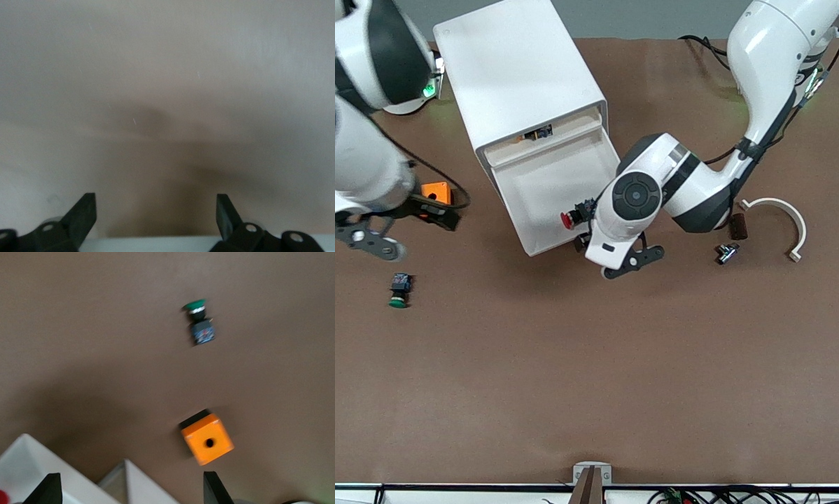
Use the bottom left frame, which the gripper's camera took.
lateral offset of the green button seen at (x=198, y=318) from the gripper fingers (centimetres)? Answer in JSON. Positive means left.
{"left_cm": -10.8}
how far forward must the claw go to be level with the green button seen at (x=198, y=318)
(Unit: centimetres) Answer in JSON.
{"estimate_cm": 31.2}
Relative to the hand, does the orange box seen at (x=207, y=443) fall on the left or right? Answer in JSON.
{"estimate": "right"}
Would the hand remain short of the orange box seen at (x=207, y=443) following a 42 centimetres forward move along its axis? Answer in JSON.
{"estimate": false}
